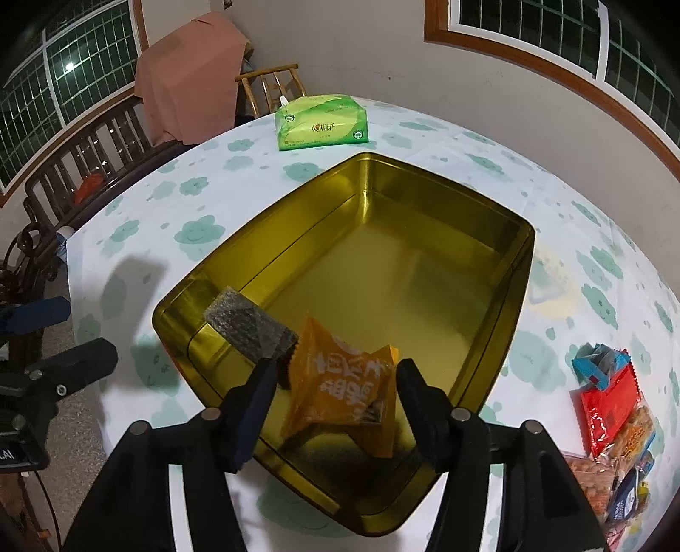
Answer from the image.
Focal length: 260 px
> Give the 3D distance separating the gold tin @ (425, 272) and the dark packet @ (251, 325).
Somewhere around 13.9 cm.
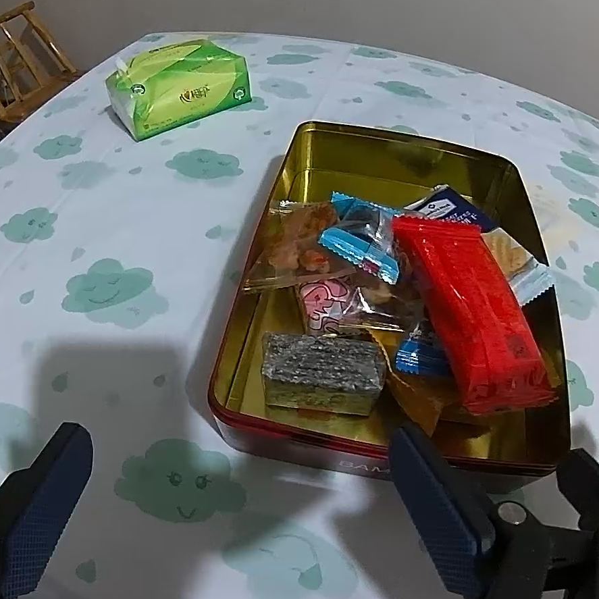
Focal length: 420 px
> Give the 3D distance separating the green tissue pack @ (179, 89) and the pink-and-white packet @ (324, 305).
Somewhere around 27.7 cm.
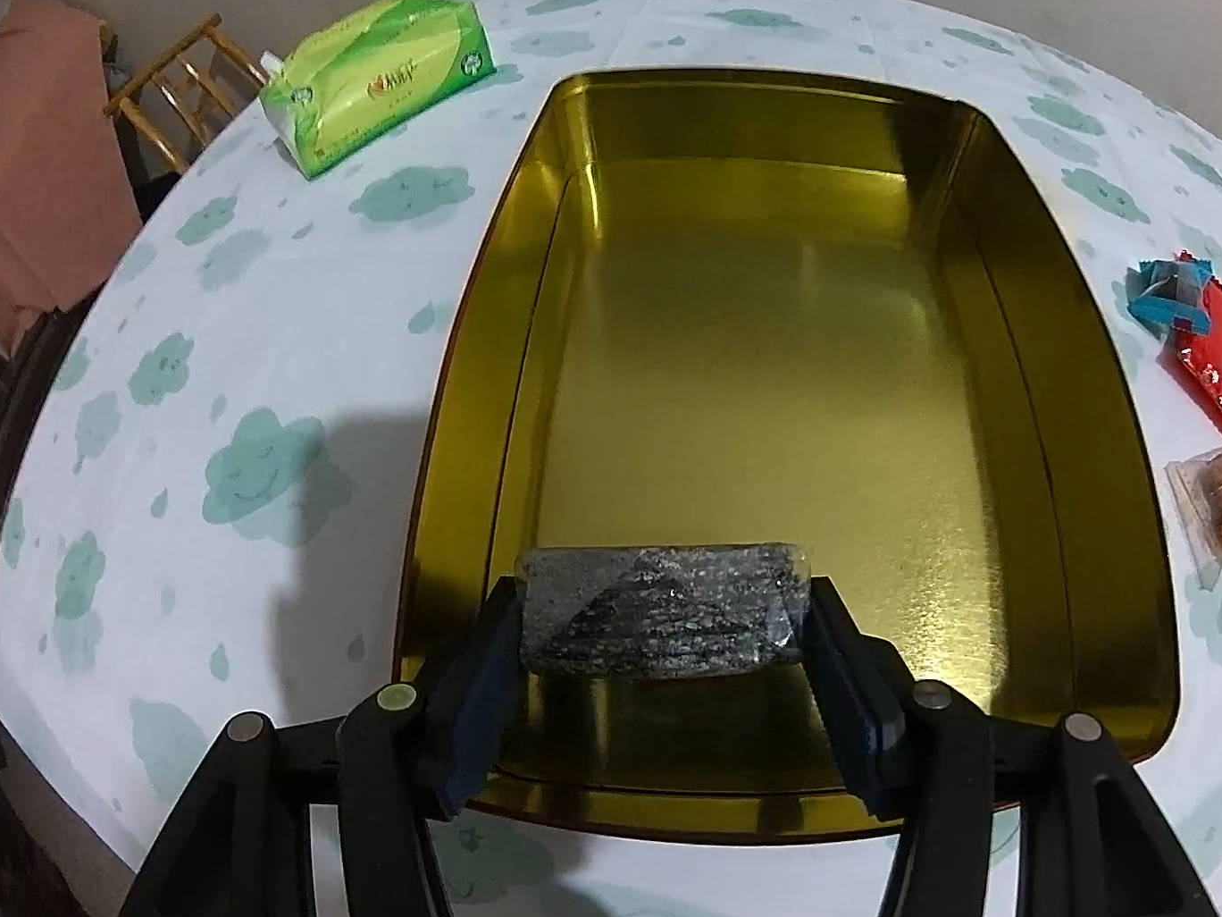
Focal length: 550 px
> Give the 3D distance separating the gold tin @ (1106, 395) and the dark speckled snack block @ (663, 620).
Somewhere around 13.3 cm.
